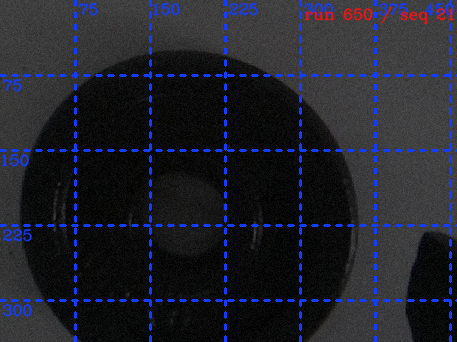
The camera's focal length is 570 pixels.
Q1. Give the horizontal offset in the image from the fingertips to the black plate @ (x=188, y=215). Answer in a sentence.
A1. With respect to the gripper tips, the lateral displacement of the black plate @ (x=188, y=215) is 0.2 inches to the right.

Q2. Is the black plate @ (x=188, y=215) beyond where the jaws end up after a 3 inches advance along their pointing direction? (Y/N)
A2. N.

